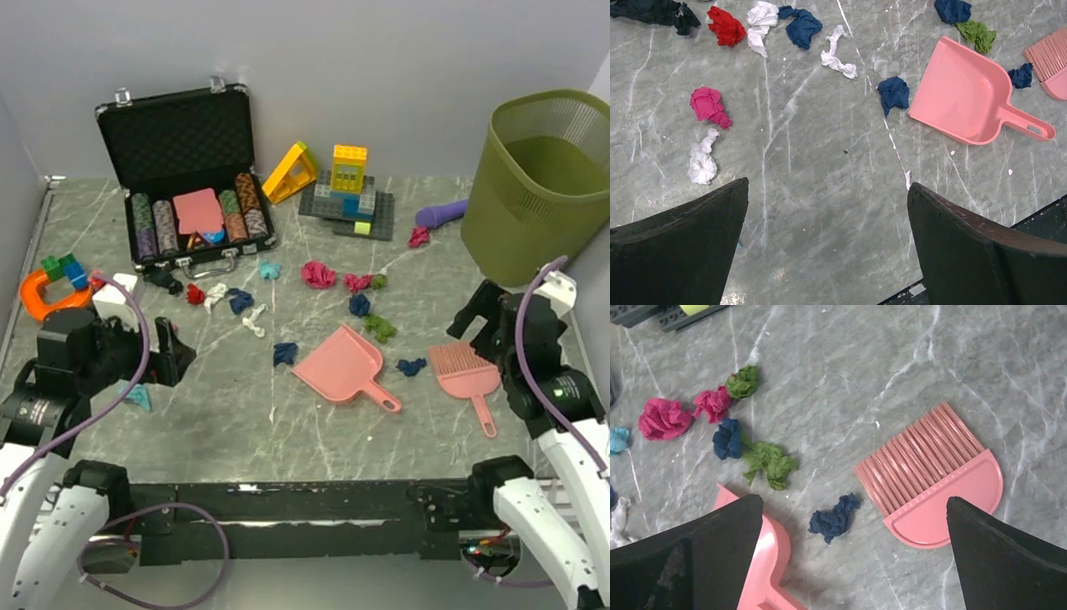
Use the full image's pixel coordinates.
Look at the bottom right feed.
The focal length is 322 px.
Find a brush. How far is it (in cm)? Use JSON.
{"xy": [936, 481], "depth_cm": 31.0}
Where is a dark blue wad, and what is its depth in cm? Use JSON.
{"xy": [835, 517], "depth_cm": 32.5}
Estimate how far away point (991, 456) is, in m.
0.293
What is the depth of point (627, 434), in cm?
44.4
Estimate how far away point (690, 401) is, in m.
0.420
